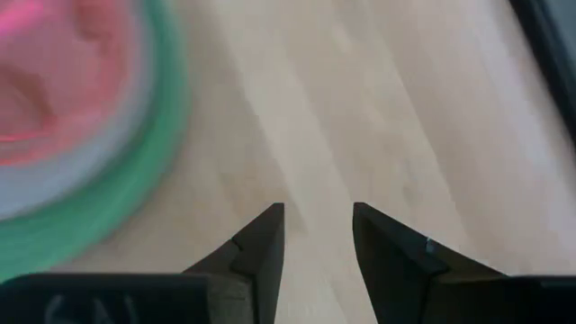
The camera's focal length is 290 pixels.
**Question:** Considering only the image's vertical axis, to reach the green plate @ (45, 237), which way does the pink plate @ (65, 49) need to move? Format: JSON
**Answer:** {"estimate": "down"}

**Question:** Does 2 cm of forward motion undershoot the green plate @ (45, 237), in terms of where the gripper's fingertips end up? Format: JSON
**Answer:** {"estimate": true}

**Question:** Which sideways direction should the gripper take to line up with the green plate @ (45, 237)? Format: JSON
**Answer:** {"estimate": "left"}

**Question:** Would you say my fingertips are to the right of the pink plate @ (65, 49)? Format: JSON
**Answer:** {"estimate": true}

